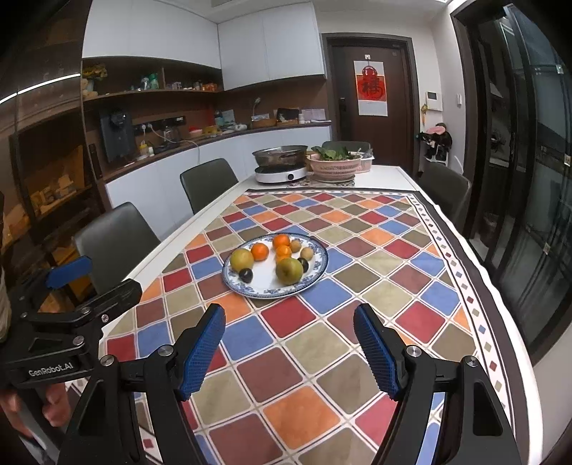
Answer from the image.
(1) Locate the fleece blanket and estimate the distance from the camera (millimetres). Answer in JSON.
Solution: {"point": null, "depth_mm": null}
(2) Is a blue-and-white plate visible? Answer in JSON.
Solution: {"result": true}
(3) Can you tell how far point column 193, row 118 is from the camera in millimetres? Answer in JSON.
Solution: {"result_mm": 1808}
